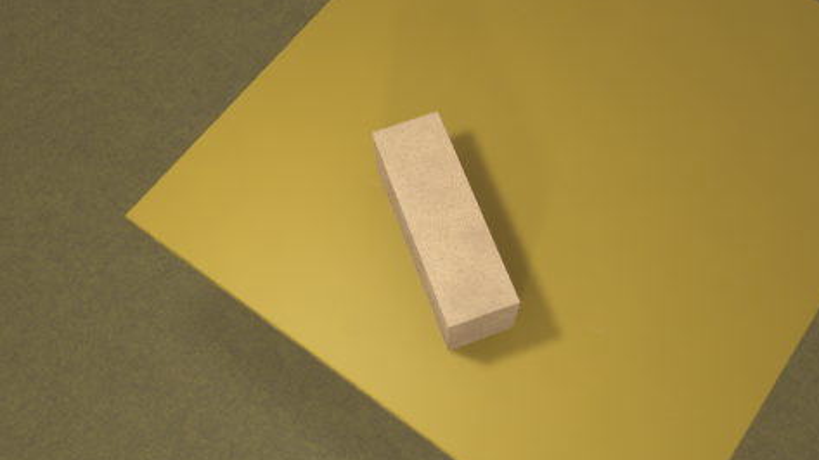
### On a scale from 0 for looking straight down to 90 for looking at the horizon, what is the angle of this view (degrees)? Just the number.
24

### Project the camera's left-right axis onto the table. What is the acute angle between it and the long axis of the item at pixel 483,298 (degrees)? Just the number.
70

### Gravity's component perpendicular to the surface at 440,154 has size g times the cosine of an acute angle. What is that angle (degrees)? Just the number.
0

